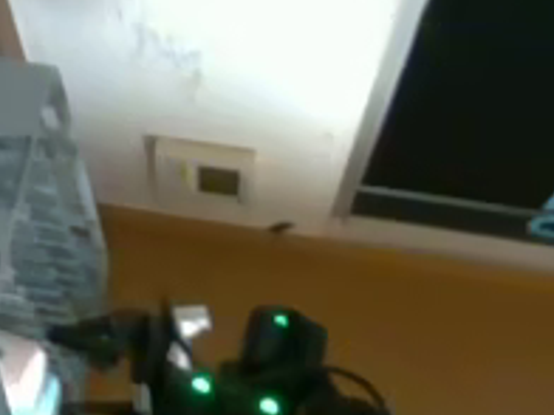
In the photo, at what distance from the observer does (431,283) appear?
1.304m

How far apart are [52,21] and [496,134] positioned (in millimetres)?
468

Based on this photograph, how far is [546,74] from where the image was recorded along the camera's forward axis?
917 millimetres

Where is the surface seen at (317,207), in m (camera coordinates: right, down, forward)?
(0.046, 0.000, 1.227)

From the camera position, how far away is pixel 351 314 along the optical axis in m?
1.275

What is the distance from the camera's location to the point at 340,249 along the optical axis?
1304 mm

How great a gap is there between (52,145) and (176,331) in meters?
0.201

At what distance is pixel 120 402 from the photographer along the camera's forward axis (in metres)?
0.839

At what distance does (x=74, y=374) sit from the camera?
0.830 m

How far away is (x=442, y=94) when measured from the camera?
961mm

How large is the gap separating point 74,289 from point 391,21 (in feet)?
1.454

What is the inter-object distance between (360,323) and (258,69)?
449mm

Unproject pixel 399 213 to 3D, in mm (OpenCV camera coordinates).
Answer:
(143, 7, 1212)

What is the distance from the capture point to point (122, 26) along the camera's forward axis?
35.64 inches

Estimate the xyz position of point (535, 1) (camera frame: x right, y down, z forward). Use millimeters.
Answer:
(202, -168, 826)

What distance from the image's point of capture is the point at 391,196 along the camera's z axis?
1.175 metres

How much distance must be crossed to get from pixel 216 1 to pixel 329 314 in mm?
543
